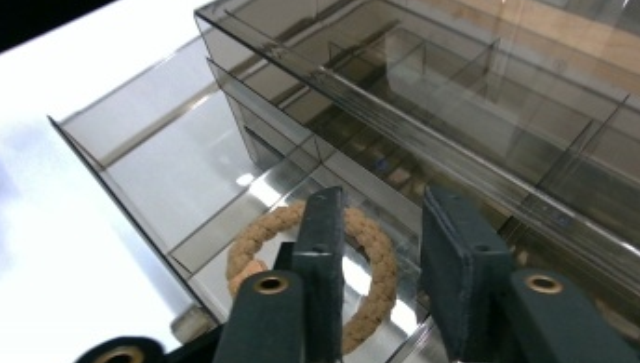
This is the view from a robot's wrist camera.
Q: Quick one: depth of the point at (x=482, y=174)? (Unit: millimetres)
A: 107 mm
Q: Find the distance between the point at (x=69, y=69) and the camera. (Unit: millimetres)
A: 357 mm
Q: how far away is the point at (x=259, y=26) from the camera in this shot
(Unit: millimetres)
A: 191 mm
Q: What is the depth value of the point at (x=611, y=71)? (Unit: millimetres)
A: 185 mm
